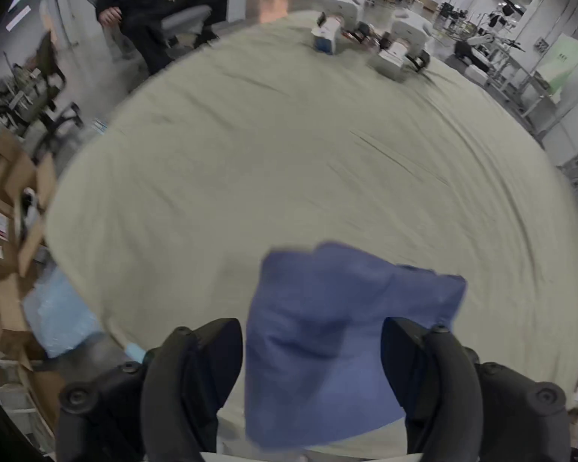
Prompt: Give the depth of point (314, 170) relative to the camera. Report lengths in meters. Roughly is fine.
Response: Approximately 0.24 m.

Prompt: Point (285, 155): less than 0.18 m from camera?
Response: nope

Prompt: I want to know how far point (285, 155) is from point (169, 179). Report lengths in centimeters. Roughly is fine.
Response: It's about 14 cm.

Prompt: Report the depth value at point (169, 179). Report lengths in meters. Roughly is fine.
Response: The camera is 0.22 m from point (169, 179).

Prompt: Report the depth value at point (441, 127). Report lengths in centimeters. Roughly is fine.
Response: Close to 30 cm.

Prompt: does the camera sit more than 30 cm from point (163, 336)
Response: nope

